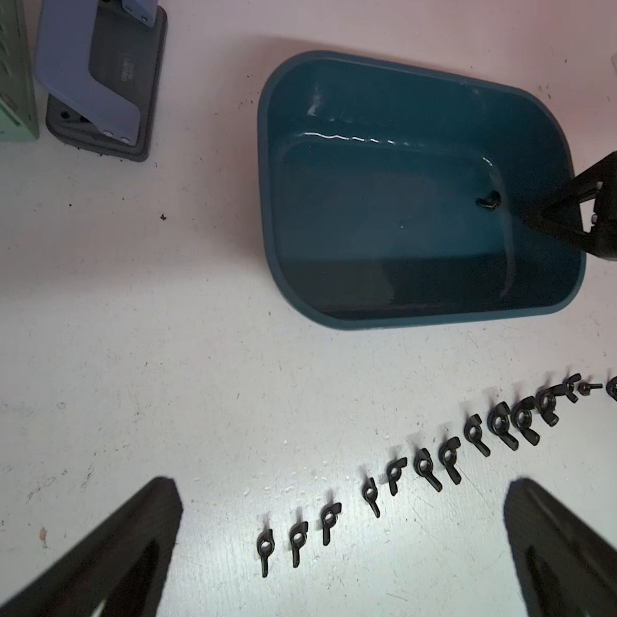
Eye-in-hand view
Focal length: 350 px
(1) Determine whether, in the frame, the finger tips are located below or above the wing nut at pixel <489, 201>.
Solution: Below.
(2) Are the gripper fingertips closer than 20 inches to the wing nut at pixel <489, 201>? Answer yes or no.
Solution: Yes.
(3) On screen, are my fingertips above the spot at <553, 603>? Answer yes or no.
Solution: Yes.
